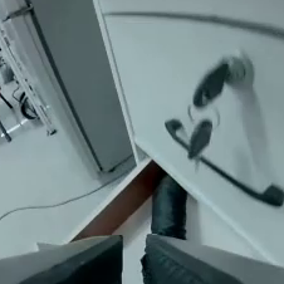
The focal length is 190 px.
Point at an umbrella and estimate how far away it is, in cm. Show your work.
Position in the image: (170, 208)
Edges: (153, 205), (187, 207)
Size in the image = √((187 − 153)² + (207 − 205)²) = 34 px
True size ≈ 6.1 cm
Depth = focal length × true size ÷ size in the image = 190 × 6.1 ÷ 34 = 34.1 cm
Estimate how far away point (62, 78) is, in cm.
51.3
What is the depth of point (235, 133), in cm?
12.7
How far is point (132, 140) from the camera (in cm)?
31.0
